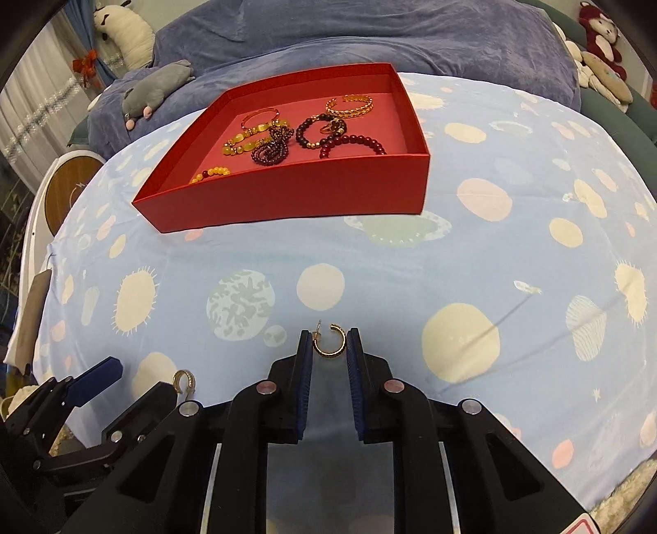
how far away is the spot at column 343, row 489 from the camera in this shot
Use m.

0.094

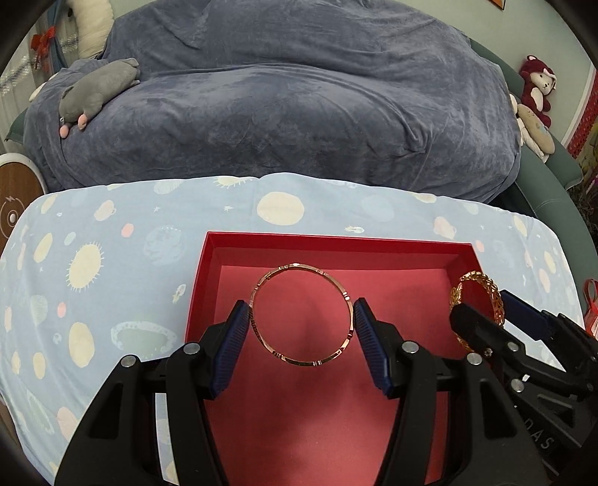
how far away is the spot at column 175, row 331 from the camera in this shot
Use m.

0.161

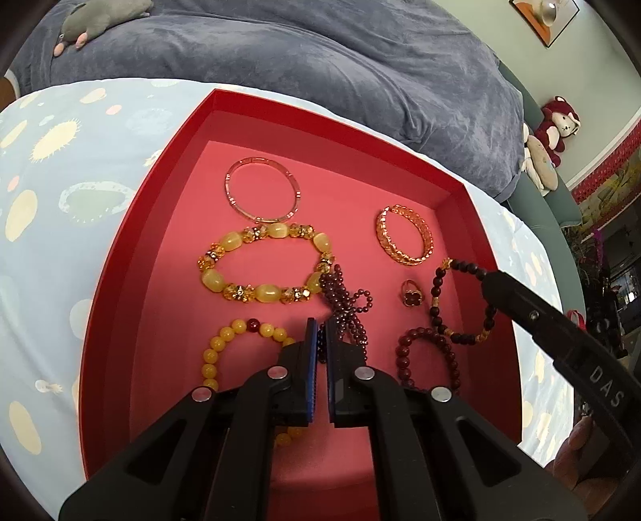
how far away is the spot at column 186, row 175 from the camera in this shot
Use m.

0.142

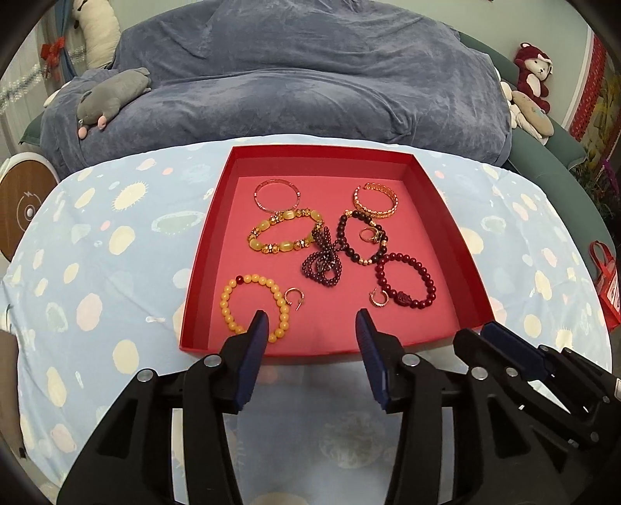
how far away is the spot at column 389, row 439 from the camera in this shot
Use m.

0.138

